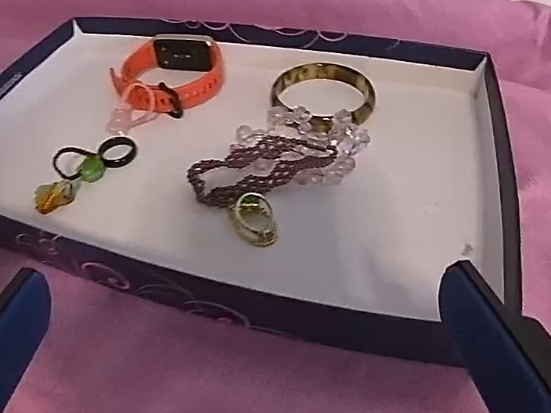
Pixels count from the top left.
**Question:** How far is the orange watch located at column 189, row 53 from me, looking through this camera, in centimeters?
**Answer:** 31.1 centimeters.

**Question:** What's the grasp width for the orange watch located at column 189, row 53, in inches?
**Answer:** 2.7 inches.

